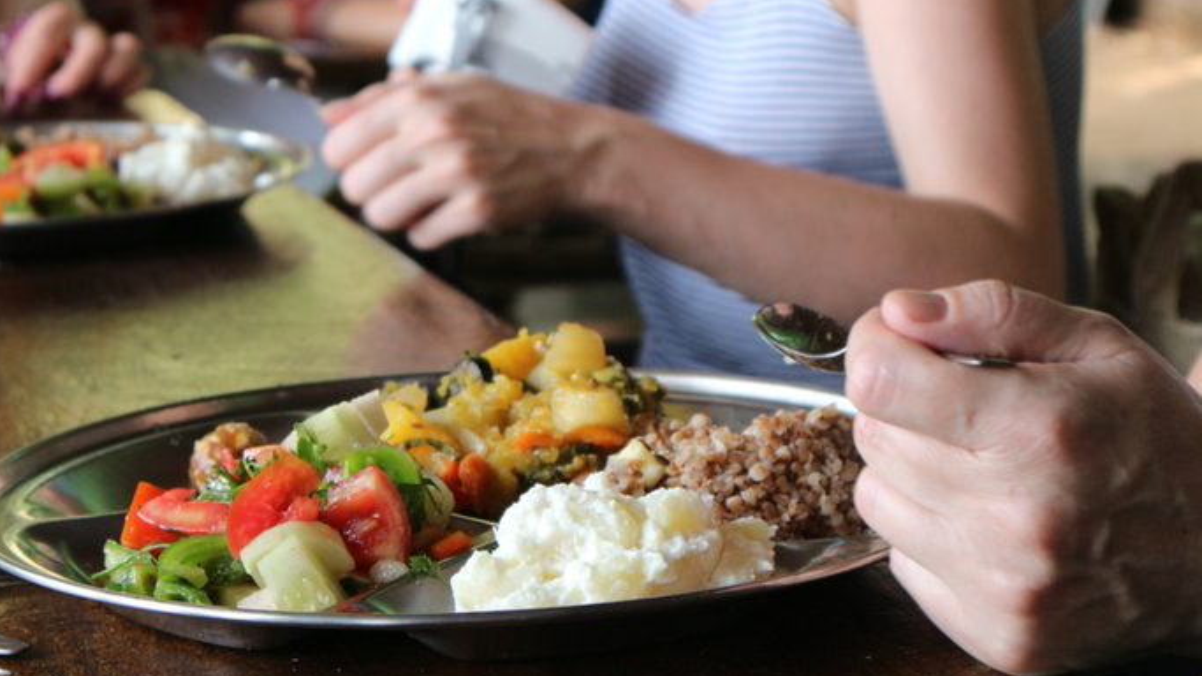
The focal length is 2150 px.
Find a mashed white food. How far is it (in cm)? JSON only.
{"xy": [611, 548], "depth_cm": 63.0}
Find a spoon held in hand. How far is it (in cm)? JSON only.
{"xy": [826, 338], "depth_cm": 64.9}
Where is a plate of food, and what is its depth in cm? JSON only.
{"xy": [442, 507], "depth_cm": 69.5}
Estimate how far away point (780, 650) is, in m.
0.66
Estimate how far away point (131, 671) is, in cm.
65.9
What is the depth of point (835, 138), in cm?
115.1
